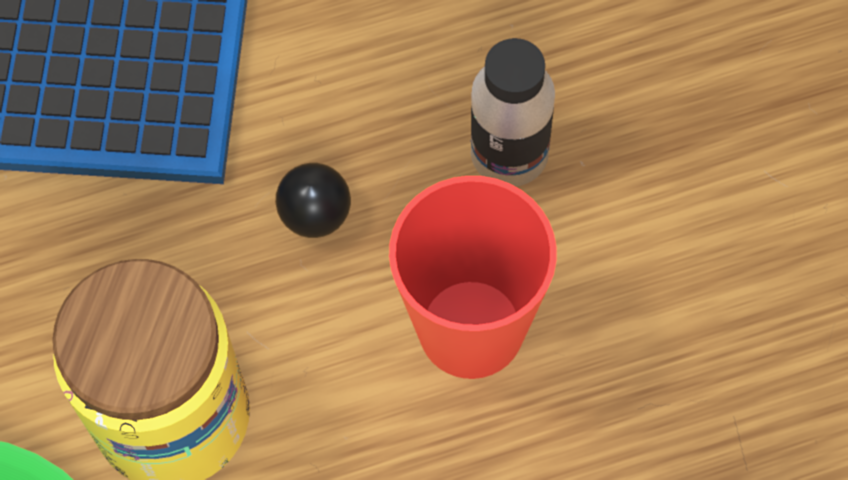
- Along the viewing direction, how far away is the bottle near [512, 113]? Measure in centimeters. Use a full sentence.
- In this image, the depth of the bottle near [512, 113] is roughly 93.8 cm.
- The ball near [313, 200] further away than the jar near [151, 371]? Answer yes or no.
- Yes.
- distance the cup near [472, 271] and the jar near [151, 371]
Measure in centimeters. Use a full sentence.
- The direct distance between the cup near [472, 271] and the jar near [151, 371] works out to 20.4 cm.
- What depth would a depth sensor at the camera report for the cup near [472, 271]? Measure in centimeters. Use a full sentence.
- The cup near [472, 271] appears at a camera distance of 97.5 cm.
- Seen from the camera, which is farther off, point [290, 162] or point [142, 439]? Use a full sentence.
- Between point [290, 162] and point [142, 439], the greater distance from the camera belongs to point [290, 162].
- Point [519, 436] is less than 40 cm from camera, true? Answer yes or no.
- No.
